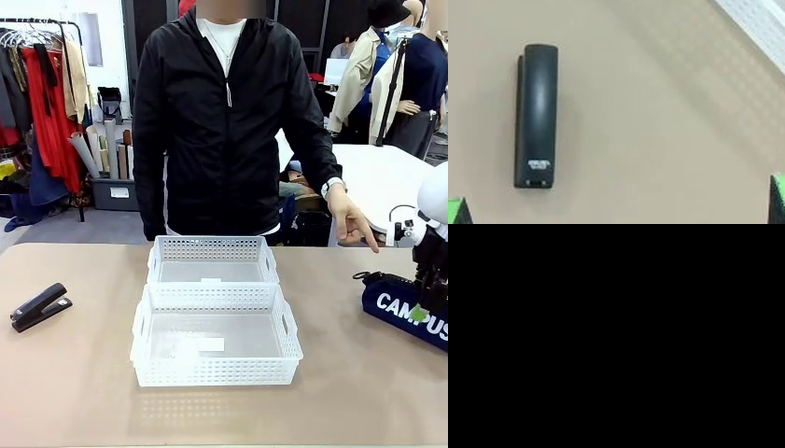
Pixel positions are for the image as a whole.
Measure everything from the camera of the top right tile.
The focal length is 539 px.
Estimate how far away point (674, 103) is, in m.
0.500
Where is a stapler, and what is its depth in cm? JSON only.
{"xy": [534, 117], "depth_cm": 42.1}
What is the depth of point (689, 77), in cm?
51.3
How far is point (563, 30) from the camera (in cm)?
50.9
